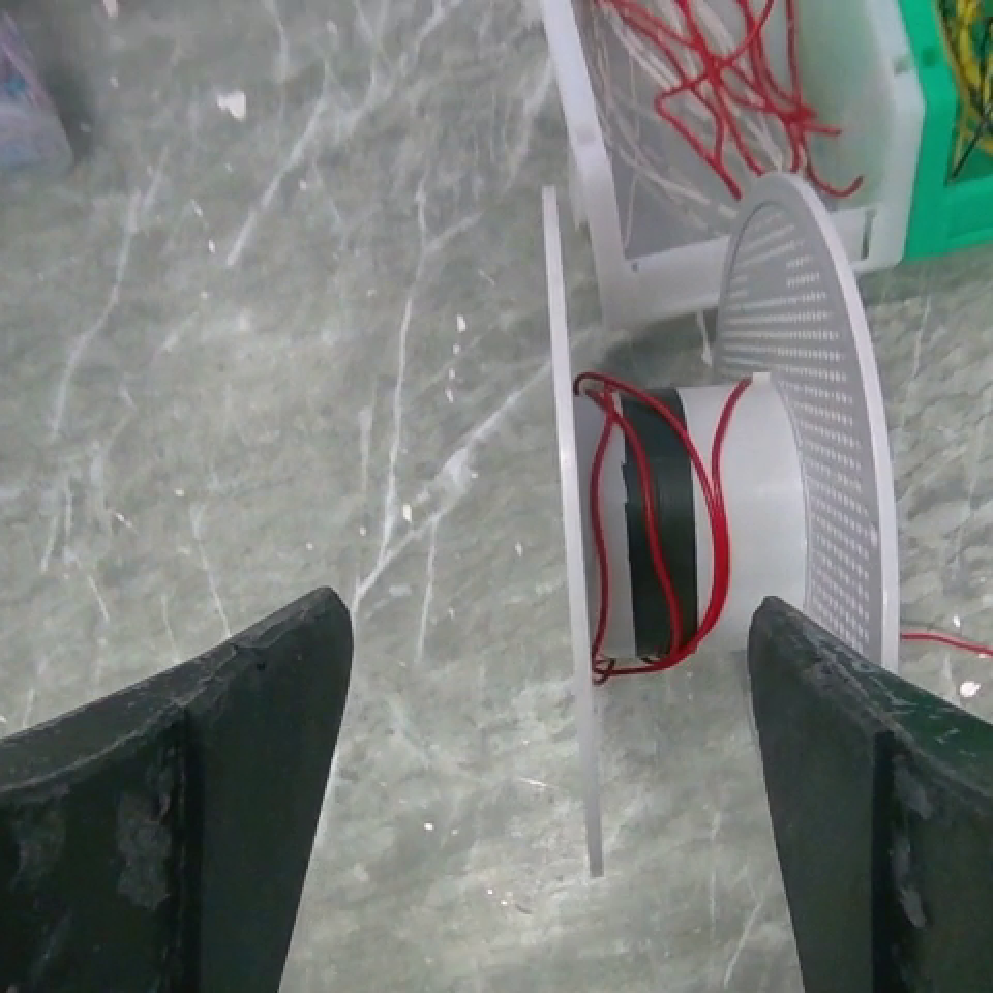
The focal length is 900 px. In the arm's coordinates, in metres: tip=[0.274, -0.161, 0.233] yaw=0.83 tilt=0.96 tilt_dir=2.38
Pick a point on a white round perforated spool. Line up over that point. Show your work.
White round perforated spool: at (791, 321)
Where the gripper would land: (553, 582)
Error right in the image ≈ 0.060 m
Error up in the image ≈ 0.068 m
Image right, in the arm's axes = (cos(yaw), sin(yaw)) = (cos(0.83), sin(0.83)) = (0.675, 0.738)
Image up, in the arm's axes = (-sin(yaw), cos(yaw)) = (-0.738, 0.675)
Move = error right × image right + error up × image up = 0.060 × (0.675, 0.738) + 0.068 × (-0.738, 0.675) = (-0.010, 0.090) m
Target = tip + move = (0.274, -0.161) + (-0.010, 0.090) = (0.264, -0.071) m
Length of the move = √((-0.010)² + 0.090²) = 0.091 m
Lined up before moving (within 0.02 m)? 0.091 ≥ 0.02, so no
